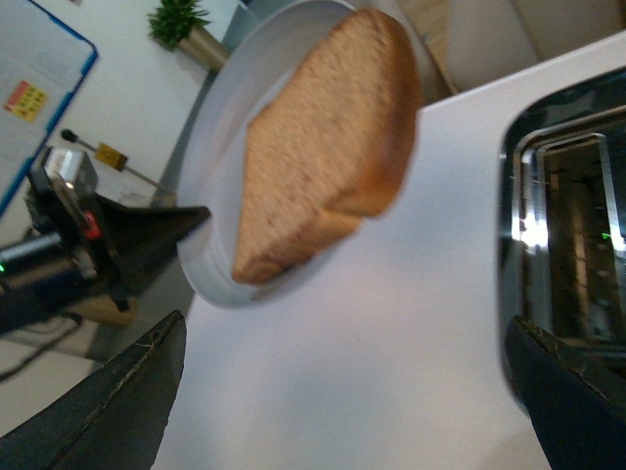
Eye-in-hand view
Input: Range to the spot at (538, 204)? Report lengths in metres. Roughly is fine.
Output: 0.27m
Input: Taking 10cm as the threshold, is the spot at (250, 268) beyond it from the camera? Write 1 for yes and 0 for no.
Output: 1
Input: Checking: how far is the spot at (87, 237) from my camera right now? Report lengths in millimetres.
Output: 239mm
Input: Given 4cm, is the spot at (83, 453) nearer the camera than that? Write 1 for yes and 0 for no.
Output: 0
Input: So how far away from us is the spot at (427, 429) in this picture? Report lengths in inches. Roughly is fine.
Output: 17in
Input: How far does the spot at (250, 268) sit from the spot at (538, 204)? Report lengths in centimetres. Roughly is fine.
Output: 21cm
